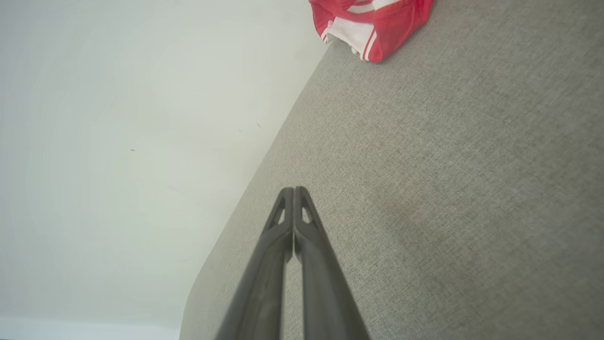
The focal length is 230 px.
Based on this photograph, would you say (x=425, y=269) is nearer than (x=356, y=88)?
Yes

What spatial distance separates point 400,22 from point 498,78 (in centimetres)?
10.3

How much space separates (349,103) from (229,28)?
1.156 feet

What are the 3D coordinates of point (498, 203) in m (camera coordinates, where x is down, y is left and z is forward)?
(0.008, -0.099, 0.116)

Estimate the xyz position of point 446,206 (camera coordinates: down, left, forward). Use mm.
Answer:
(11, -85, 136)

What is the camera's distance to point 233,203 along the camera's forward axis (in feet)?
2.251

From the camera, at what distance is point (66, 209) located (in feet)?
1.963

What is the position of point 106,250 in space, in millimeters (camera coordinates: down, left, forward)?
(189, 594, 691)

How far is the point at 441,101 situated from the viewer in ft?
0.531

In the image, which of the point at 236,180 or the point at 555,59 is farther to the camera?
the point at 236,180

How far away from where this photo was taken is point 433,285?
127 millimetres

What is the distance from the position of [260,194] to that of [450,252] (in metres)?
0.328

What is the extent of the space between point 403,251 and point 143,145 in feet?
2.036

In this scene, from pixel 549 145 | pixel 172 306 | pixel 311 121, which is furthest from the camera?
pixel 172 306

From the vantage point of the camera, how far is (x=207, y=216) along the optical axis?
0.693m

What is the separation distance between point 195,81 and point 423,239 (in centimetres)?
54.2

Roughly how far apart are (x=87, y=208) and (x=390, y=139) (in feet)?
2.560

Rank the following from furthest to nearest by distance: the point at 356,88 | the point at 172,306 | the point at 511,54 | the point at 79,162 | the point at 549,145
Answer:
the point at 172,306
the point at 79,162
the point at 356,88
the point at 511,54
the point at 549,145

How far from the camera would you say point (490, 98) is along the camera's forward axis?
135 mm

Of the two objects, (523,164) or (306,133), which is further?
(306,133)

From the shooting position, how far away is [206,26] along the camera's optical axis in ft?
1.487

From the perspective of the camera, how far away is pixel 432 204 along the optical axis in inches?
5.65

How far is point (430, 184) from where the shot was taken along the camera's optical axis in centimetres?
14.9
